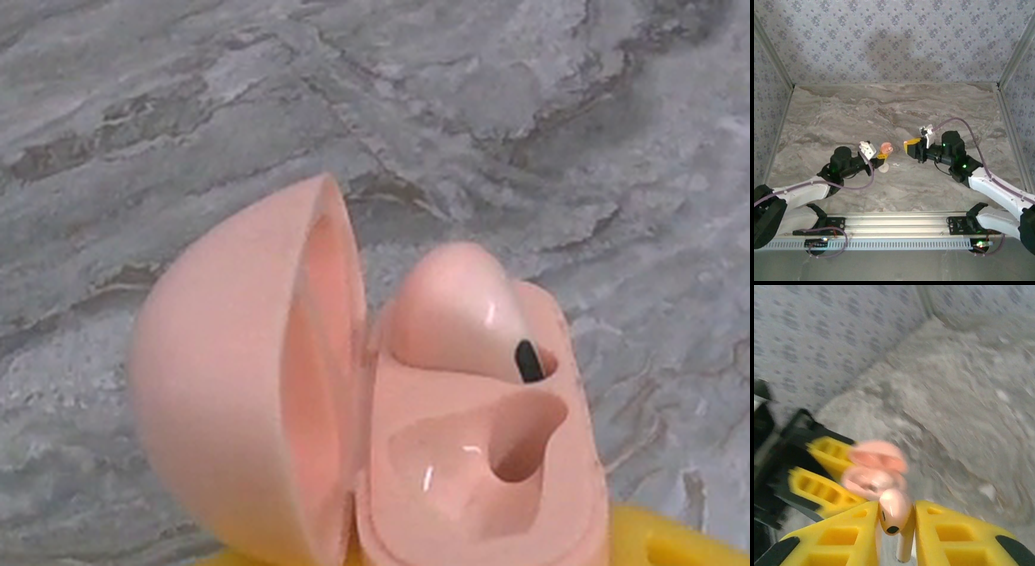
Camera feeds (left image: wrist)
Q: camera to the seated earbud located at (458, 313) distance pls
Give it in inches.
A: 3.5 inches.
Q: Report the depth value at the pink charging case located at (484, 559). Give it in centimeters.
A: 6.9 centimeters.
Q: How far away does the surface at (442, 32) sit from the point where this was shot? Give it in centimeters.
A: 46.3 centimeters.
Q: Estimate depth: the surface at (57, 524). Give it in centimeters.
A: 27.9 centimeters.
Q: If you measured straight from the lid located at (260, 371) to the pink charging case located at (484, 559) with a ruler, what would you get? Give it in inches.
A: 0.8 inches.
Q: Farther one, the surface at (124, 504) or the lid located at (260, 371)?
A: The surface at (124, 504).
